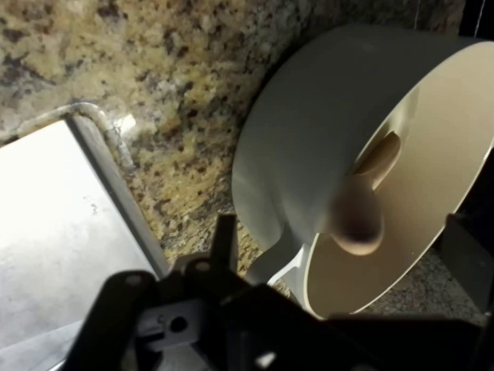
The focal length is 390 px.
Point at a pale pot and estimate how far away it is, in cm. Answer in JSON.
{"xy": [311, 116], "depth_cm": 24.9}
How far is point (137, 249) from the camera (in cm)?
50.7
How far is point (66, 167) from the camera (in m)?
0.39
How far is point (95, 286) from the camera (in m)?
0.50
